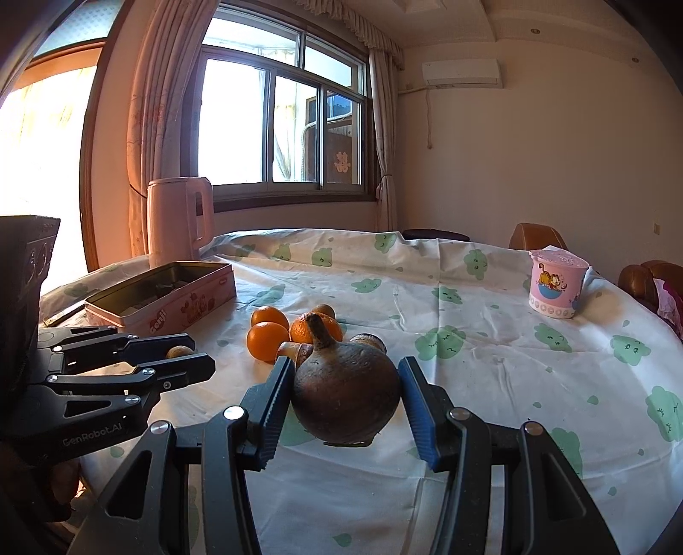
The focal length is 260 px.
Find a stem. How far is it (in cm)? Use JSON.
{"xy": [346, 397], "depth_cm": 9.0}
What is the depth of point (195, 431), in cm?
6.8
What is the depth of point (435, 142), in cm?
215.9
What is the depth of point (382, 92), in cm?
188.4
